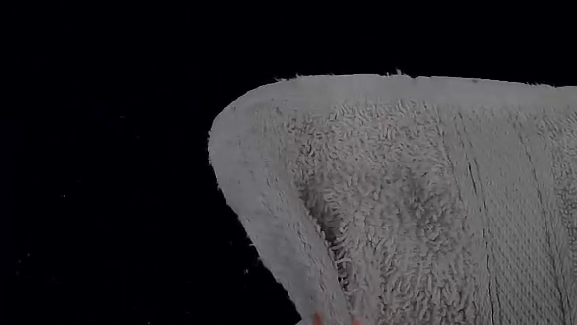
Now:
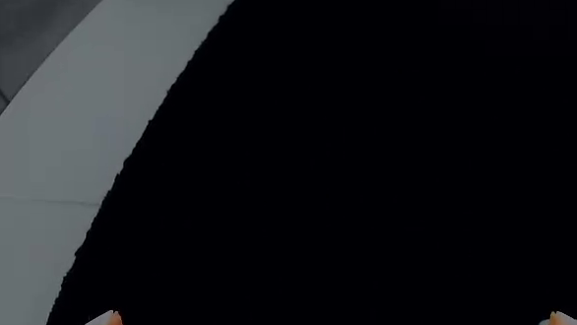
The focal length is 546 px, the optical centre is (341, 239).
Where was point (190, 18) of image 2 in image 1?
out of view
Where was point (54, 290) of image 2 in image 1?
out of view
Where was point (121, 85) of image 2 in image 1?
out of view
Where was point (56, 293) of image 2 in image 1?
out of view
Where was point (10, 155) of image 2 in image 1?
out of view
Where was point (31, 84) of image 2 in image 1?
out of view
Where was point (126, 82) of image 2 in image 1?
out of view
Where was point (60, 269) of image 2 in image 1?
out of view
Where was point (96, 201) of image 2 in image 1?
out of view
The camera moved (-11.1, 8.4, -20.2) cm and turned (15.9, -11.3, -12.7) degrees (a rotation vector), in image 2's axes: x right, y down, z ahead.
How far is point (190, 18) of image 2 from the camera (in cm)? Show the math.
Match in image 1: out of view, so can't triangulate
Estimated depth ~ 48.4 cm
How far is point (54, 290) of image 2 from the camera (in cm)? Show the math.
Match in image 1: out of view, so can't triangulate
Estimated depth ~ 28.3 cm
